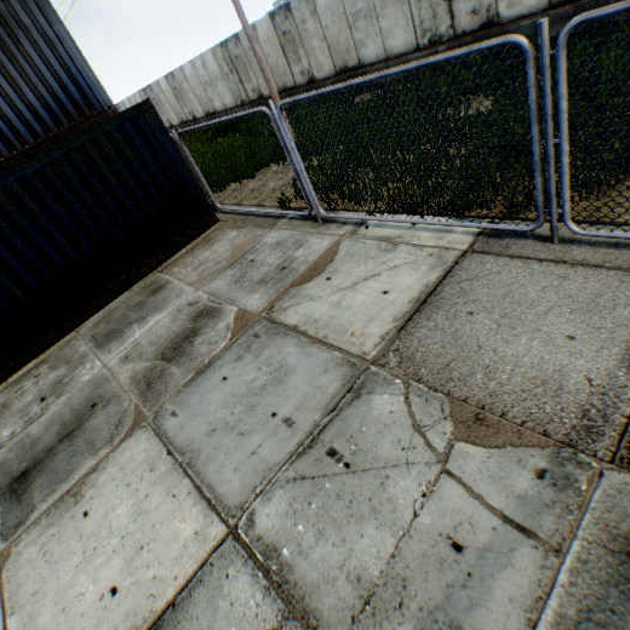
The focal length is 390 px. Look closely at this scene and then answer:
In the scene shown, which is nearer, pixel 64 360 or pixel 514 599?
pixel 514 599

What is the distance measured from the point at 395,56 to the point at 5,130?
11.7 m

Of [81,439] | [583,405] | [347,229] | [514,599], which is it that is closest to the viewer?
[514,599]

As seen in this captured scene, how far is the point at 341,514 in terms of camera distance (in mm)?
3127

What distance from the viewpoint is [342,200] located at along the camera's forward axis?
764 centimetres

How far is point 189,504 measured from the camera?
366 cm

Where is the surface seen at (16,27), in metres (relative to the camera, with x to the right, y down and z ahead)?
(-6.50, -6.26, 7.55)

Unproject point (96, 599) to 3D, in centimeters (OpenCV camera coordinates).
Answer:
(-185, 238, 331)

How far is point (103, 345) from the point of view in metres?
6.65

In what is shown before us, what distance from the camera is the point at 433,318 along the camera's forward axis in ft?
14.1

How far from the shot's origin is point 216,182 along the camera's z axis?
1198 cm

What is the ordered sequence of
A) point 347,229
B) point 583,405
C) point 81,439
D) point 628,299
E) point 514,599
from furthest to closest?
point 347,229 → point 81,439 → point 628,299 → point 583,405 → point 514,599

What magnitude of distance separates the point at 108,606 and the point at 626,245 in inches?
227

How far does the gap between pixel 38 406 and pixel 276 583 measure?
513 centimetres

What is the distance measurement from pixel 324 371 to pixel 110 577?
265 centimetres

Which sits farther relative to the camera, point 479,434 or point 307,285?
point 307,285

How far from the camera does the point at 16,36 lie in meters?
7.60

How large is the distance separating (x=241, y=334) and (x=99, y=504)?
248cm

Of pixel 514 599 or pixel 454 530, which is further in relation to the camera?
pixel 454 530

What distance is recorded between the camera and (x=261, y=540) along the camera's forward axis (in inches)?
126

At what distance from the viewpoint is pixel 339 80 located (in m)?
14.7

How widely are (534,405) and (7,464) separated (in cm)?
633

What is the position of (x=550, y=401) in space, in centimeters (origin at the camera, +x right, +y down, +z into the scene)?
(181, 66, 320)
